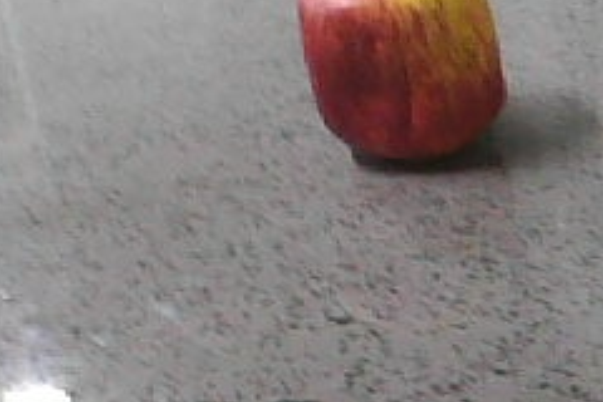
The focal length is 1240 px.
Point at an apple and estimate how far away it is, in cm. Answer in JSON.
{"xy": [400, 36], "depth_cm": 38.6}
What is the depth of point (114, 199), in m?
0.425
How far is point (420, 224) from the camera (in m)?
0.378
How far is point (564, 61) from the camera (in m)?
0.477
